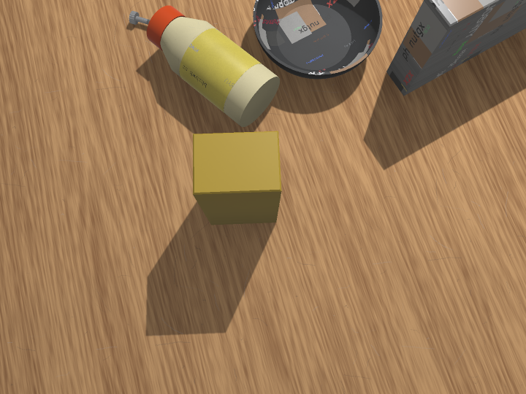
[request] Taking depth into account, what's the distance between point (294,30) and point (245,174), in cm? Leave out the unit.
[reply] 17.0
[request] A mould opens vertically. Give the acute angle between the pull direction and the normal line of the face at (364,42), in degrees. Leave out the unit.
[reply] 49
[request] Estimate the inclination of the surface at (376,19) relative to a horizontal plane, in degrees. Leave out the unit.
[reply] 75
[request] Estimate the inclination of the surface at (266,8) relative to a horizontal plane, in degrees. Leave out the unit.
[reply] 56
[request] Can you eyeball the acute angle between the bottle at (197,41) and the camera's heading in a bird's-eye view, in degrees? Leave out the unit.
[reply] 50
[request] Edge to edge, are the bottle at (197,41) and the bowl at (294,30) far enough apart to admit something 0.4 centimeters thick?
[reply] Yep
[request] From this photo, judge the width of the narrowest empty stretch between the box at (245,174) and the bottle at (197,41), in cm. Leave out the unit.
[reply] 3.3
